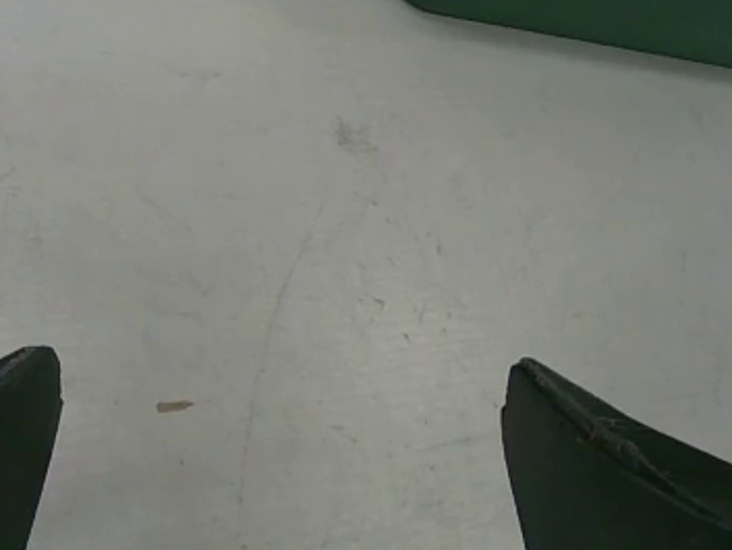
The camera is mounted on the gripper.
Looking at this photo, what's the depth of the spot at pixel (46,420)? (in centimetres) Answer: roughly 13.9 centimetres
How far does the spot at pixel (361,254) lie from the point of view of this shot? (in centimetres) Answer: roughly 31.8 centimetres
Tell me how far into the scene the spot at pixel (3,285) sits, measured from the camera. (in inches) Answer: roughly 9.8 inches
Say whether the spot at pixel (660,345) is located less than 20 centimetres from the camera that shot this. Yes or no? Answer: no
